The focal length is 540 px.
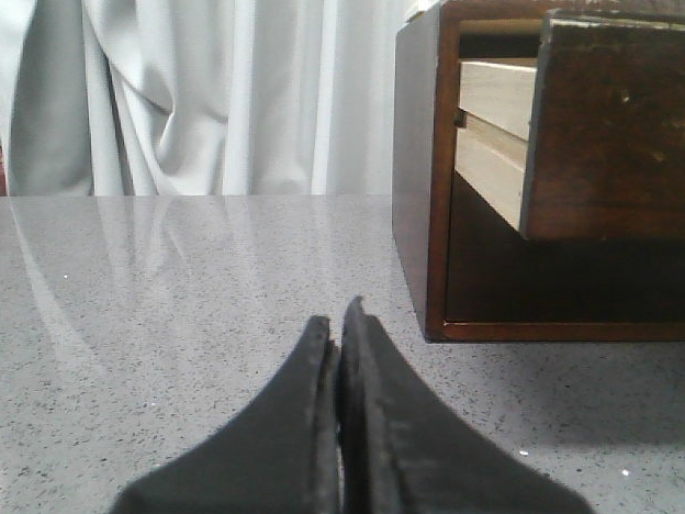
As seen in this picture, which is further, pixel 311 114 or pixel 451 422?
pixel 311 114

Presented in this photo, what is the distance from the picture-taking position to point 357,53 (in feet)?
2.279

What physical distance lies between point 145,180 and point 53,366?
46.9cm

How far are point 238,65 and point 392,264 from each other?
0.364 m

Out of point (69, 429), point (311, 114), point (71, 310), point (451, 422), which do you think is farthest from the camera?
point (311, 114)

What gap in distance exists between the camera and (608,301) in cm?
34.7

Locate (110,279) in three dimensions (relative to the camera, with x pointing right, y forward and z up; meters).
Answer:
(-0.201, 0.471, -0.019)

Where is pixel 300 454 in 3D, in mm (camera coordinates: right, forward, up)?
(-5, 67, -24)

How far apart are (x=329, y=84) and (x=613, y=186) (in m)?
0.561

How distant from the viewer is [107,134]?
72.7cm

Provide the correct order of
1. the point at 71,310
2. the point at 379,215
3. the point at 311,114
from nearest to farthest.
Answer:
1. the point at 71,310
2. the point at 379,215
3. the point at 311,114

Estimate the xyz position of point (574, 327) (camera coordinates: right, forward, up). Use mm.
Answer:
(150, 352, -46)

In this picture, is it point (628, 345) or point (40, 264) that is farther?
point (40, 264)

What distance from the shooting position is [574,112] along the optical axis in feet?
0.607

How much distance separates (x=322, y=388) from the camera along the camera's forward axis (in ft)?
0.307

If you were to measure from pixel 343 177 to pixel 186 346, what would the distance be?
44.8 cm

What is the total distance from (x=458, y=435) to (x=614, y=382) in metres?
0.281

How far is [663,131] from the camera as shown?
18.7cm

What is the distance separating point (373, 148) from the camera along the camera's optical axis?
2.444ft

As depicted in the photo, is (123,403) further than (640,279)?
No

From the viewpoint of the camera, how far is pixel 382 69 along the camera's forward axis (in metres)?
0.703

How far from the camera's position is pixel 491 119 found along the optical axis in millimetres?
245

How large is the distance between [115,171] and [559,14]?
2.275 feet
